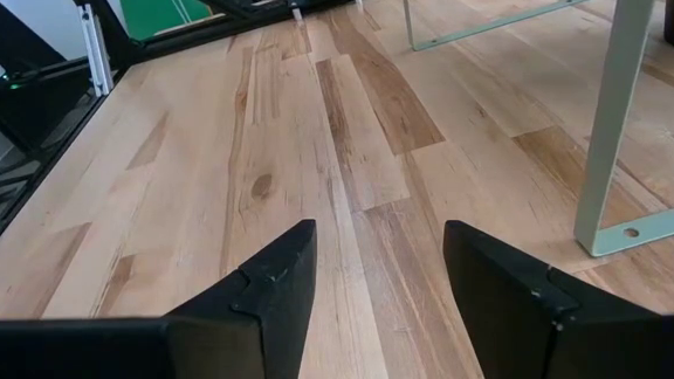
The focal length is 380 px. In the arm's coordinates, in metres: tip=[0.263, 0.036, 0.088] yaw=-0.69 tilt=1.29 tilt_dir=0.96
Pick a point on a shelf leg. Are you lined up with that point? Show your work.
Shelf leg: at (619, 98)
Going straight down, the gripper lands: below the picture
Error right in the picture ≈ 0.094 m
Error up in the picture ≈ 0.058 m
Picture right, in the arm's axes = (cos(yaw), sin(yaw)) = (cos(-0.69), sin(-0.69)) = (0.771, -0.637)
Picture up, in the arm's axes = (-sin(yaw), cos(yaw)) = (0.637, 0.771)
Move = error right * picture right + error up * picture up = 0.094 * (0.771, -0.637) + 0.058 * (0.637, 0.771) = (0.109, -0.015) m
New position = tip + move = (0.263, 0.036) + (0.109, -0.015) = (0.372, 0.021) m
Length of the move = sqrt(0.109^2 + (-0.015)^2) = 0.110 m
Lined up (within 0.02 m)? 0.110 >= 0.02, so no
